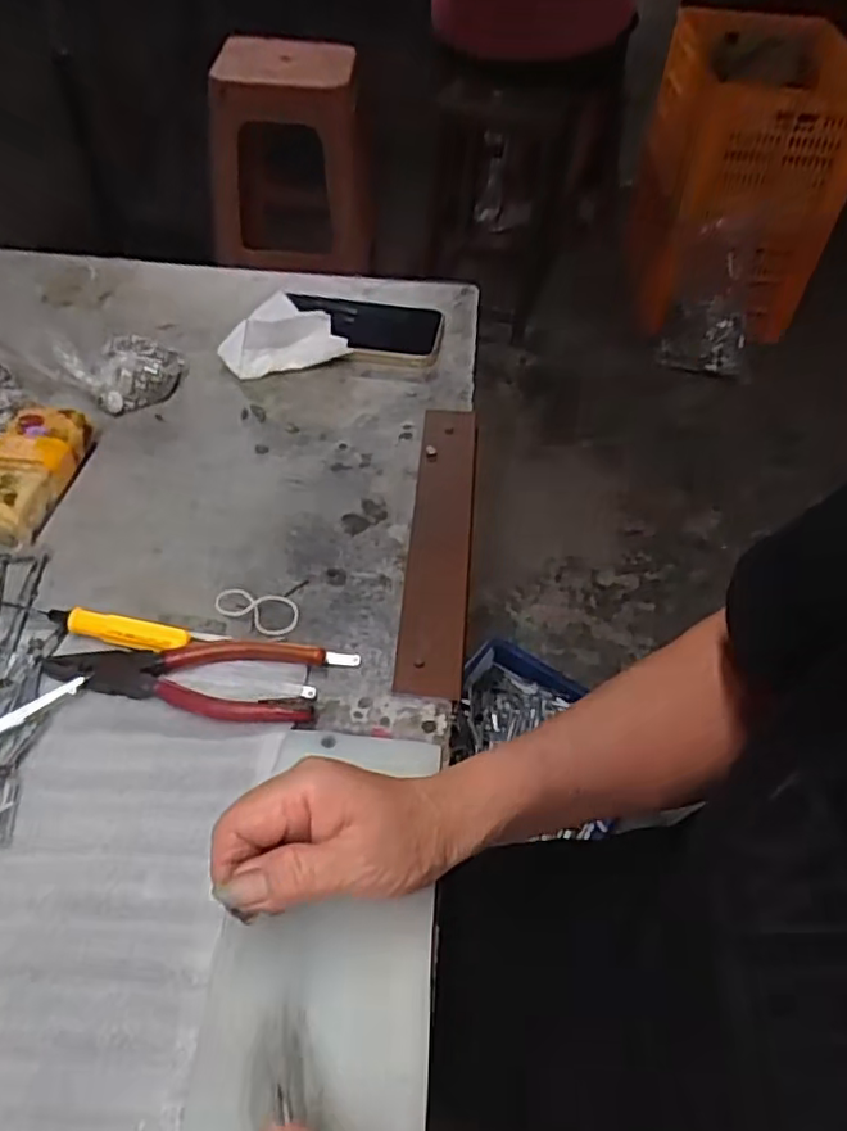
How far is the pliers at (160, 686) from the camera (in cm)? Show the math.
Edges: (56, 655), (318, 666)
Real size across the view: about 14.3 cm
Size in pixels = sqrt((318 - 56)^2 + (666 - 655)^2) = 262 px
Focal length: about 790 px
Depth = focal length * real size / size in pixels = 790 * 14.3 / 262 = 43.1 cm
